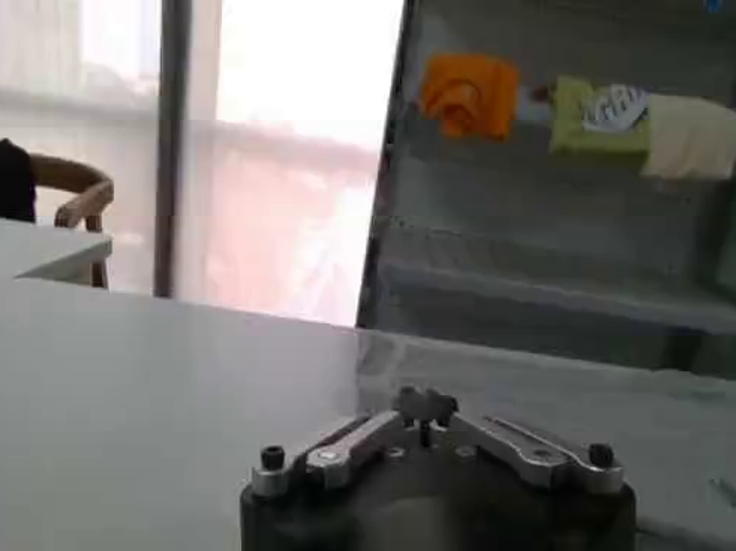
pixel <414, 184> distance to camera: 136.8cm
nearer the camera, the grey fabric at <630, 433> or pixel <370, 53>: the grey fabric at <630, 433>
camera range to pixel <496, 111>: 94.3cm
